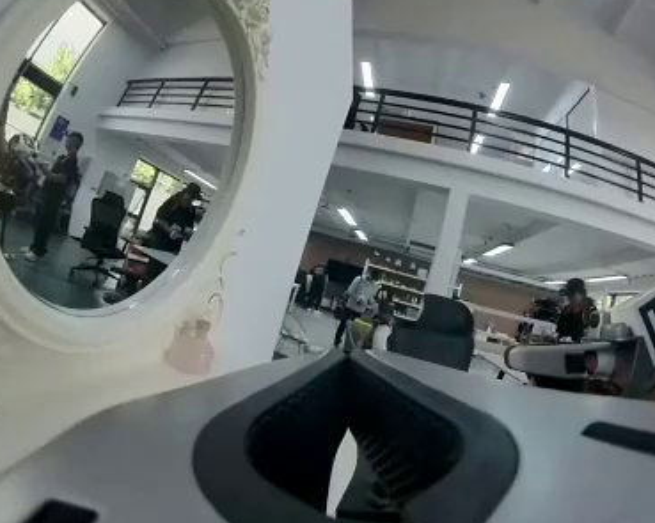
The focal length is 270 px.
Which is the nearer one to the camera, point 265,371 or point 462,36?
point 265,371

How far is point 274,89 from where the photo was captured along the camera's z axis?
547 millimetres

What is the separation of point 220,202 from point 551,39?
5265 millimetres

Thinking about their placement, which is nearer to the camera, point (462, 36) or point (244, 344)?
point (244, 344)

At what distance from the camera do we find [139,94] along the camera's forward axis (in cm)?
456.0

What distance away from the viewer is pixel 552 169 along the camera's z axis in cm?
267.5

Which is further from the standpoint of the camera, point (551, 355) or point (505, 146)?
point (505, 146)

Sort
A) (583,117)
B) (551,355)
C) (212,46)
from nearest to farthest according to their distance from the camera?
(551,355)
(583,117)
(212,46)

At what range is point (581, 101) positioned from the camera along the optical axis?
296.2 centimetres

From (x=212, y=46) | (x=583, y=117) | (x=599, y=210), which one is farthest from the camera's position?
(x=212, y=46)

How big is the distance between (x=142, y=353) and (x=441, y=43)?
4.958 m

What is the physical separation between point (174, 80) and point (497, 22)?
6.072m

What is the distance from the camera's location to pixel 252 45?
0.427 metres

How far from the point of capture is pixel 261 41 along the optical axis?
430mm

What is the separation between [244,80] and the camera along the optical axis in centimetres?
48.9

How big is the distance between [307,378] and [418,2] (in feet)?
17.327

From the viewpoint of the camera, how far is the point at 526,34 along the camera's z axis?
2582 mm

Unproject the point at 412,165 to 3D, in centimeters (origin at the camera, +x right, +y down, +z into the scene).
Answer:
(98.0, -109.8, 285.7)

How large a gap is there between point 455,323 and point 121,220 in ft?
14.005

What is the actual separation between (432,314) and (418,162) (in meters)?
2.266

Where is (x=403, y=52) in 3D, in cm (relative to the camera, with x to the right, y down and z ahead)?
(126.6, -359.1, 364.4)

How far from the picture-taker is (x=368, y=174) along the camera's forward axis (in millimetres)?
3156

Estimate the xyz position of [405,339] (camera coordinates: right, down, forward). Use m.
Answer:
(0.331, 0.345, 1.129)
